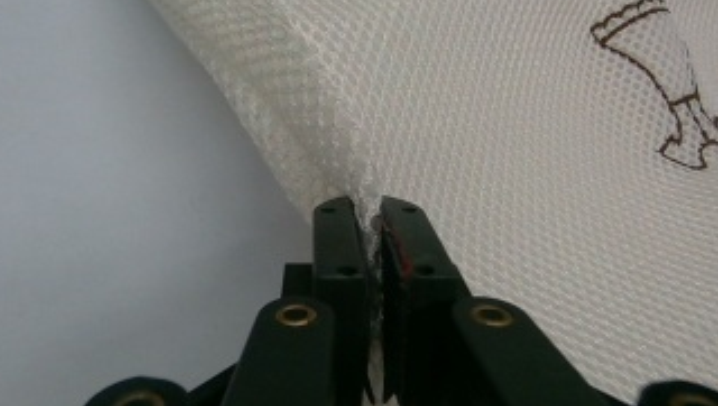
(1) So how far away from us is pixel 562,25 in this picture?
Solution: 0.216 meters
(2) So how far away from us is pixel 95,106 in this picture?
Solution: 0.153 meters
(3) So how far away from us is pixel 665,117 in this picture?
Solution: 0.216 meters
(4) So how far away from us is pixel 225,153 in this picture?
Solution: 0.158 meters
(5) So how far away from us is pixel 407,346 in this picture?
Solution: 0.081 meters
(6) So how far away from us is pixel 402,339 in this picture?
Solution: 0.082 meters
